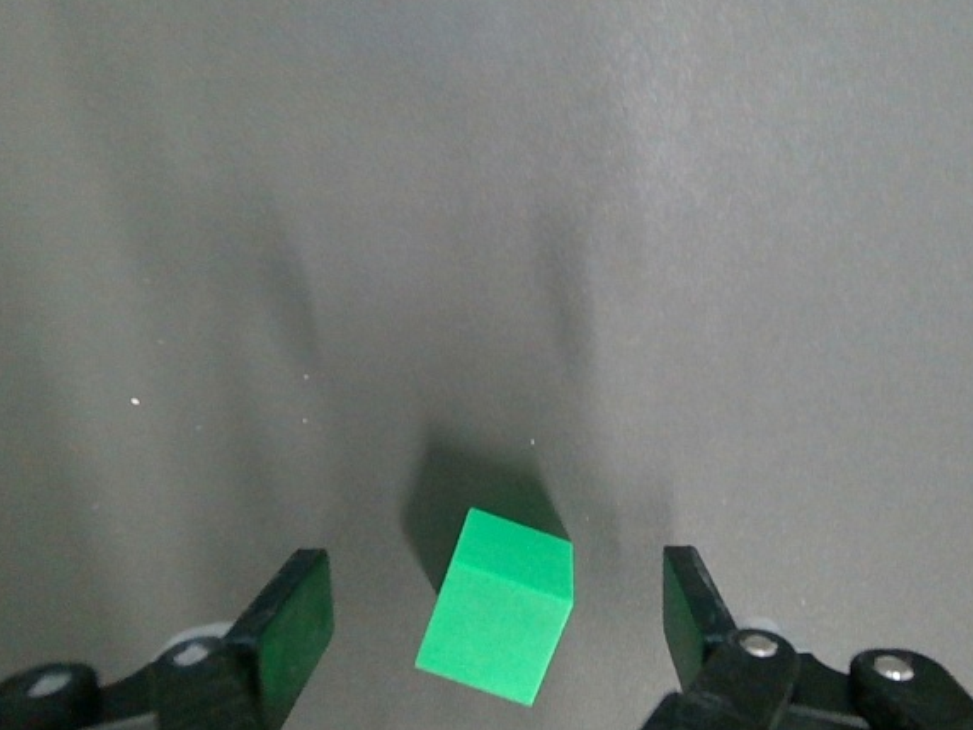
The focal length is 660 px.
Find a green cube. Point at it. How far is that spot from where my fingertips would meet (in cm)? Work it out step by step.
Where the fingertips would meet: pixel (498, 598), depth ≈ 16.4 cm
Green cube: pixel (502, 613), depth ≈ 17.5 cm
Ahead = object depth - fingertip depth = 17.5 - 16.4 = 1.1 cm
Right of the fingertips ≈ 0.1 cm
Down from the fingertips ≈ 0.8 cm
Total distance = sqrt(ahead^2 + right^2 + down^2) = sqrt(1.1^2 + 0.1^2 + 0.8^2) = 1.4 cm
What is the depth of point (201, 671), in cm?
10.4
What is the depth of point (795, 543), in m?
0.205
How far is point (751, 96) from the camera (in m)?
0.181
